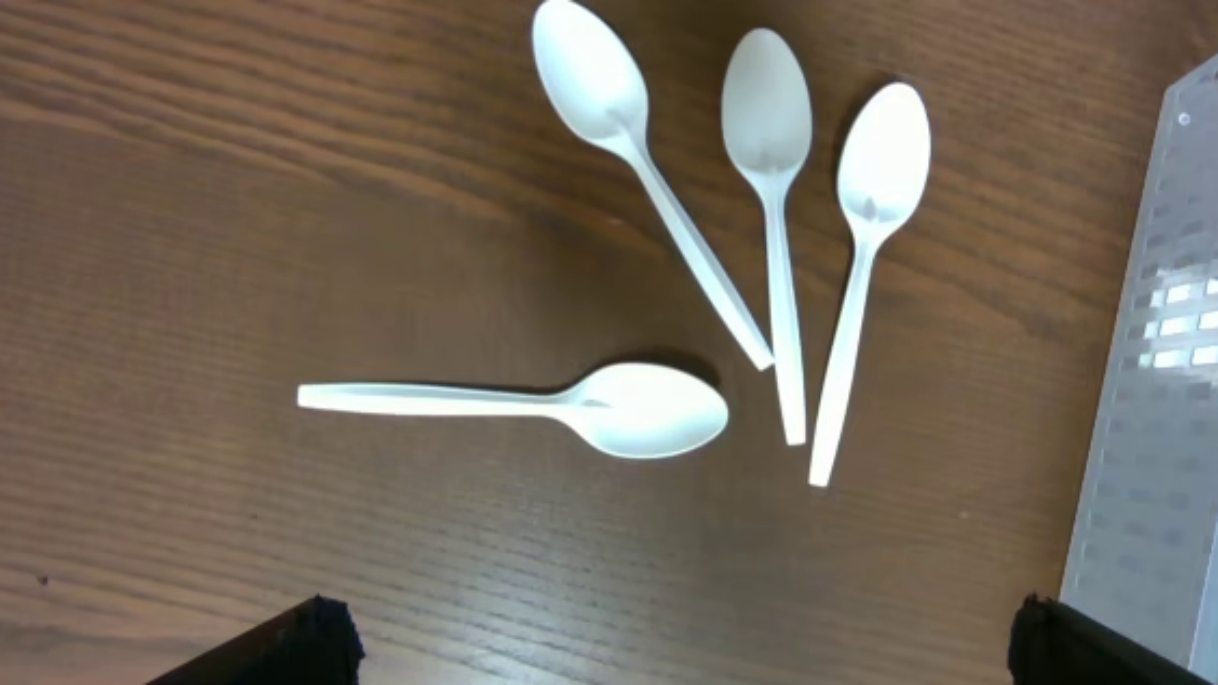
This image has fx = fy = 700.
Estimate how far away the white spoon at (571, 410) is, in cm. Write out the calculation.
Physical size ≈ 15.1 cm
Opposite edges: (346, 410), (726, 410)
Apparent size = 726 - 346 = 380 px
Depth = focal length * physical size / apparent size = 700 * 15.1 / 380 = 27.8 cm
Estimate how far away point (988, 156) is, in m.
0.31
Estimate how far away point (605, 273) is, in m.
0.29
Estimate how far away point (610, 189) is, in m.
0.29
